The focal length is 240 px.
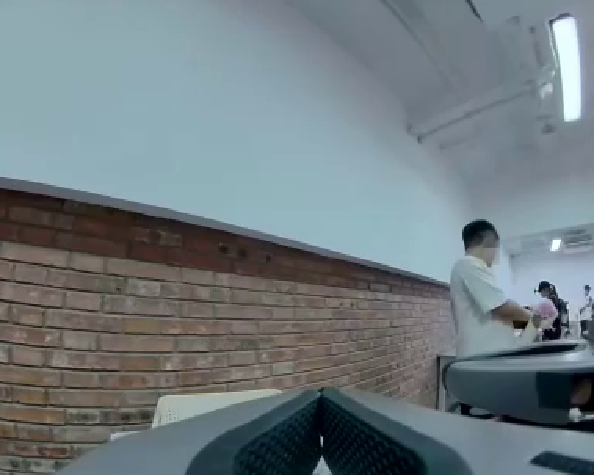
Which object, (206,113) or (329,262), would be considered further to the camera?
(329,262)

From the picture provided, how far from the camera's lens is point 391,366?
1.271 metres

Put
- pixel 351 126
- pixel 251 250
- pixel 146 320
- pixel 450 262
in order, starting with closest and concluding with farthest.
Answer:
1. pixel 146 320
2. pixel 251 250
3. pixel 351 126
4. pixel 450 262

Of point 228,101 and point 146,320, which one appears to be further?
point 228,101

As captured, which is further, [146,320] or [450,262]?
[450,262]

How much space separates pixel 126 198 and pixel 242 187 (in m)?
0.361

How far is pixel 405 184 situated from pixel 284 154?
3.438 feet

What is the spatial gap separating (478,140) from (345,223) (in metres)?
2.560

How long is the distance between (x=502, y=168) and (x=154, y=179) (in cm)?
395.9

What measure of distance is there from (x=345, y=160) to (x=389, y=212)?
42.3cm

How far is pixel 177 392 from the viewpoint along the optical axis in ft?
2.042

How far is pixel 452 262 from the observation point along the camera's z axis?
195.8cm

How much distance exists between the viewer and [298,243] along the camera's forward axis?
0.931m

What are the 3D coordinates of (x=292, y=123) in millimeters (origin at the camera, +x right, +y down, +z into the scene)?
(-26, -511, 1036)

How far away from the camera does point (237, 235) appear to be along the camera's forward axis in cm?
90.5

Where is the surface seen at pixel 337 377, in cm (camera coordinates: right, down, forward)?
(19.3, 67.8, 101.0)

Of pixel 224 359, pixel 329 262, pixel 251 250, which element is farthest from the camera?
pixel 329 262

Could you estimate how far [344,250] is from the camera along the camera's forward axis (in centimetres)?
104.8

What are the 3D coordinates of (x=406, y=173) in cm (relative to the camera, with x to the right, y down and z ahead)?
(81.2, -50.6, 167.9)

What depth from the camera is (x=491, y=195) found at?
9.083 ft

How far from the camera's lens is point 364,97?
155.1cm

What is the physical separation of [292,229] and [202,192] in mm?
343

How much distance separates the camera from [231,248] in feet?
2.874
